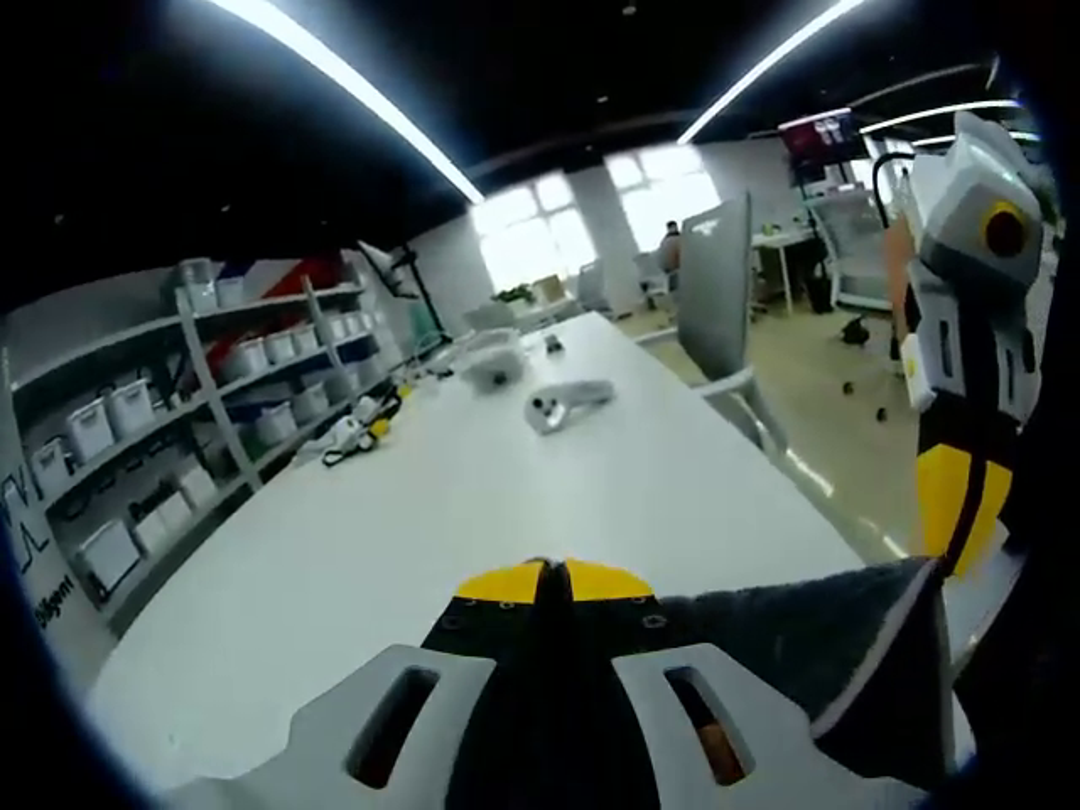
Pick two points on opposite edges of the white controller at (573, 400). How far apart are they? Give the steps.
Actual size ~ 13.3 cm
Endpoints: (525, 417), (613, 388)
Size in the image = sqrt((613 - 525)**2 + (417 - 388)**2) = 93 px
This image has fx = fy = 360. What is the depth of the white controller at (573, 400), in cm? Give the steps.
Depth = focal length * actual size / size in the image = 360 * 13.3 / 93 = 51.5 cm
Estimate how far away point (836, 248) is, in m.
1.157
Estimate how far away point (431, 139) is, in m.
2.441
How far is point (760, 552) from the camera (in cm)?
18.4
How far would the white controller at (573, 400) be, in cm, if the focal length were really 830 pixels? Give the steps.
Depth = focal length * actual size / size in the image = 830 * 13.3 / 93 = 118.7 cm
